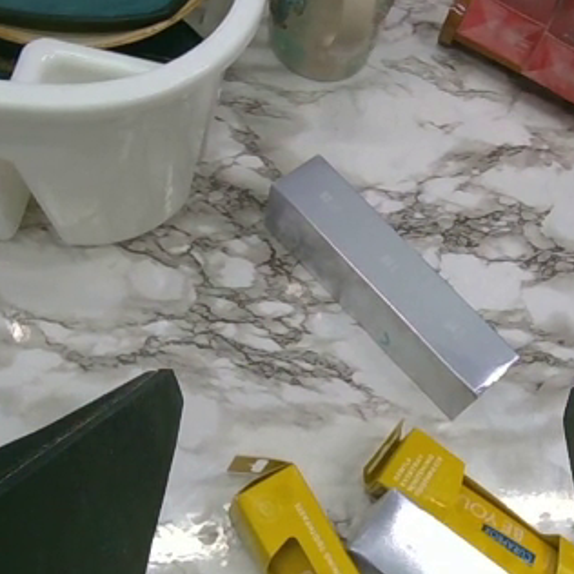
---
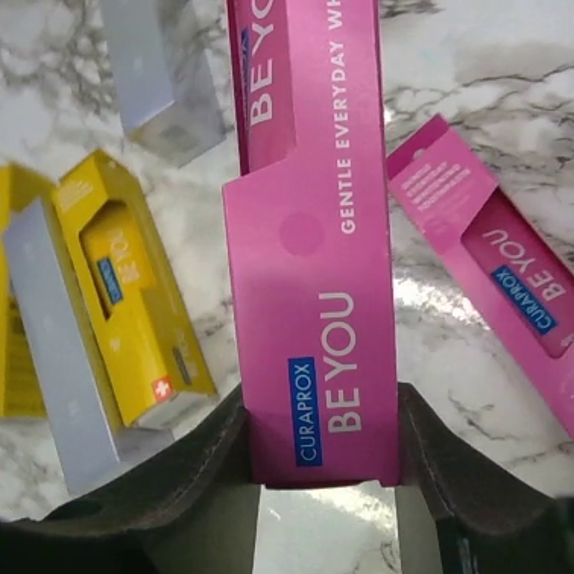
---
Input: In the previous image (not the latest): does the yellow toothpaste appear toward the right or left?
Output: Right.
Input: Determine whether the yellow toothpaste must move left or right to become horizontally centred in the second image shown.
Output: Right.
